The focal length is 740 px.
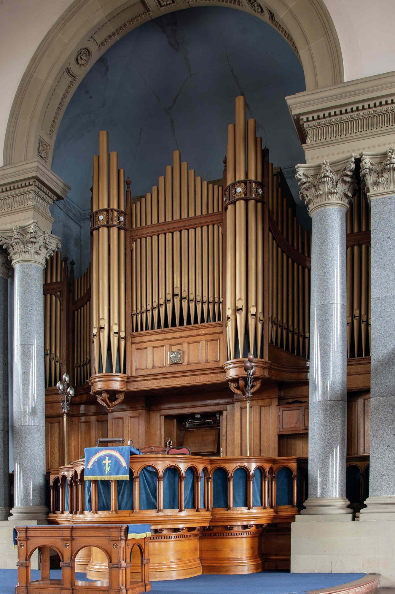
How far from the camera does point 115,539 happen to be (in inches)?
233

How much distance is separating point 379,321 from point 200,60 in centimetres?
605

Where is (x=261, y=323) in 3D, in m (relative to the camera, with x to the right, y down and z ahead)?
(0.78, 0.32, 9.05)

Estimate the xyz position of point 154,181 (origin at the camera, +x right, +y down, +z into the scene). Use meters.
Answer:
(-0.73, -1.97, 12.60)

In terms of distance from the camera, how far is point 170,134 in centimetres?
1245

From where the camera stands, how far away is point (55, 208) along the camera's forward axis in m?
11.9

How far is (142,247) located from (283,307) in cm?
216

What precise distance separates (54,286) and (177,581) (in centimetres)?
548

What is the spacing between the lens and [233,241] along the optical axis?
9.39m

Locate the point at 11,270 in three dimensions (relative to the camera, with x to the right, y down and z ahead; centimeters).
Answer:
(-265, -38, 1047)

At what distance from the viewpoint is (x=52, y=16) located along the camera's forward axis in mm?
10460

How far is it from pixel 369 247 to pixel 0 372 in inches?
203

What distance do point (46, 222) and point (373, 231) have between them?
15.1 feet

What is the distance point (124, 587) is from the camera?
5.84 metres

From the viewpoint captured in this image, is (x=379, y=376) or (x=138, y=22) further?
(x=138, y=22)

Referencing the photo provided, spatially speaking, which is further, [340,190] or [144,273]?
[144,273]

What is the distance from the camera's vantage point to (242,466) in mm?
7914

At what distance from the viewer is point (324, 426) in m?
7.89

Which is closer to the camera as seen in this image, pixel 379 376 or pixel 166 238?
pixel 379 376

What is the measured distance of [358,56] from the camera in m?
8.58

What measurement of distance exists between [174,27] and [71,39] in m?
2.10
